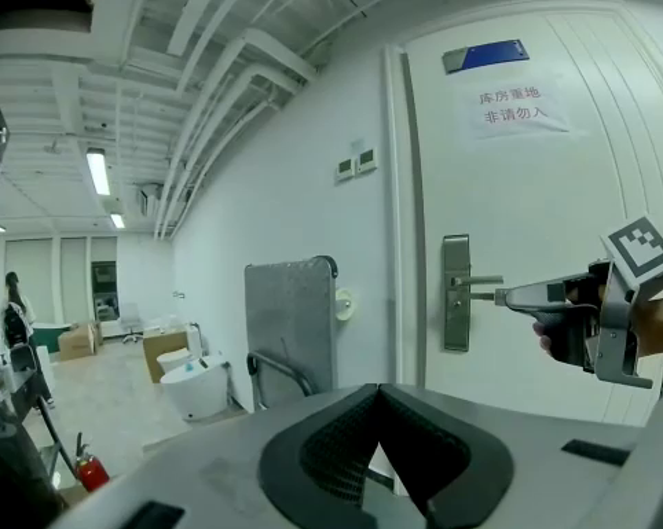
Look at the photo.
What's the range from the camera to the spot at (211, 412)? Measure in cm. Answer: 168.1 centimeters
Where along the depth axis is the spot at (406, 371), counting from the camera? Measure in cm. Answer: 60.7 centimeters
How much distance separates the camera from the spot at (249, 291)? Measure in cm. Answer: 102.1 centimeters
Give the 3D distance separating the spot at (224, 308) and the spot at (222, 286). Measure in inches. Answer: 7.9 inches
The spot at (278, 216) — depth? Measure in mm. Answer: 1185 millimeters
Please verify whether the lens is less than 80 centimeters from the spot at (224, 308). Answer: nope
